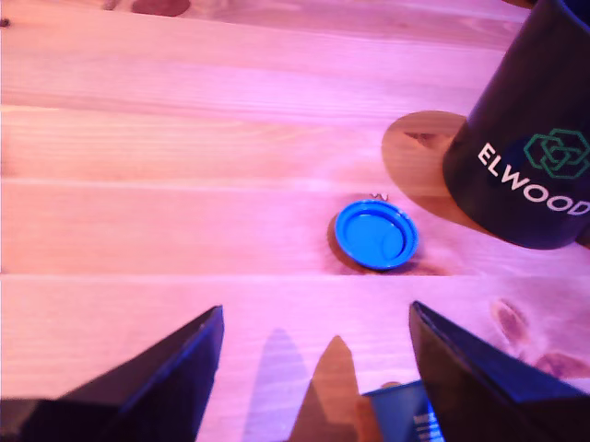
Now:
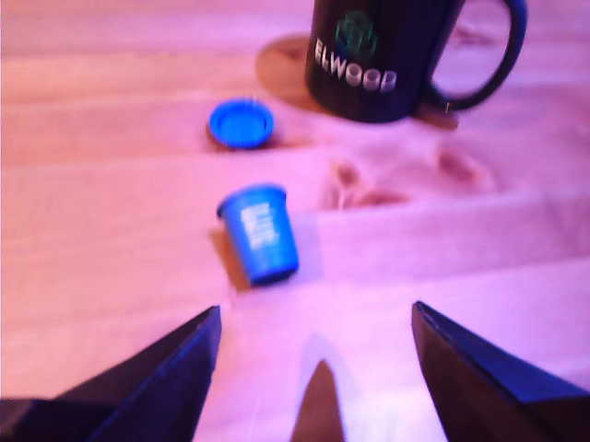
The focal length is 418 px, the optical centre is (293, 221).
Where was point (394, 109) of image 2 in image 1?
[567, 237]
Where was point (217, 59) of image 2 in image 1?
[336, 138]
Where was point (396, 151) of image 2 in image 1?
[568, 293]
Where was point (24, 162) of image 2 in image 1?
[102, 266]
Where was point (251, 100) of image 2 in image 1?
[383, 203]
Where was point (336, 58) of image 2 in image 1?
[514, 174]
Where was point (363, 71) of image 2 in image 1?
[549, 196]
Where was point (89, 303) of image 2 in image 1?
out of view
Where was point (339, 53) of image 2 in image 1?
[519, 170]
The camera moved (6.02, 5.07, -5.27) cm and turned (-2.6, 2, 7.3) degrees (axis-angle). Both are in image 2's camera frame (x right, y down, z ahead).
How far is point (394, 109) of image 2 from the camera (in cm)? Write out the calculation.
In image 1: (567, 237)
Lens distortion: small
Without the rotation = (567, 237) rotated by (2.6, -2, -7.3) degrees = (546, 185)
Parallax in x = 546 − 394 = 152 px
Pixels from centre = 546 − 293 = 253 px
Depth = (focal length × move right − pixels from centre × move ahead) / parallax = (418 × 6.02 − 253 × (-5.27)) / 152 = (2516.36 − (-1333.31)) / 152 = 3849.67 / 152 = 25.3 cm
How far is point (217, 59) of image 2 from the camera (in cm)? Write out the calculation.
In image 1: (336, 138)
Lens distortion: small
Without the rotation = (336, 138) rotated by (2.6, -2, -7.3) degrees = (310, 114)
Parallax in x = 310 − 217 = 93 px
Pixels from centre = 310 − 293 = 17 px
Depth = (focal length × move right − pixels from centre × move ahead) / parallax = (418 × 6.02 − 17 × (-5.27)) / 93 = (2516.36 − (-89.59)) / 93 = 2605.95 / 93 = 28.0 cm
